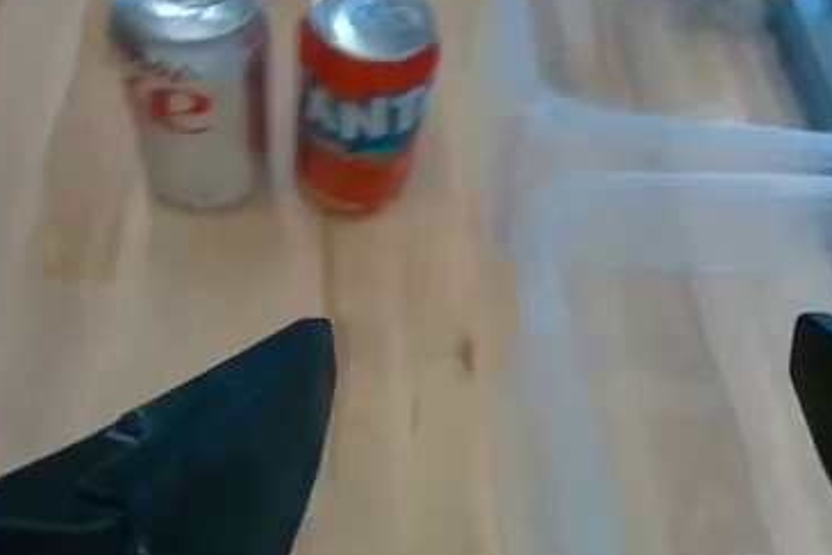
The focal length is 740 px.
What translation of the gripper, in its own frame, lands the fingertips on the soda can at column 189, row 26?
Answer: Left by 14.2 centimeters, then up by 2.8 centimeters, then forward by 21.3 centimeters
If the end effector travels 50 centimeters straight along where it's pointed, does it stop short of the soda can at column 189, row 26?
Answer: No
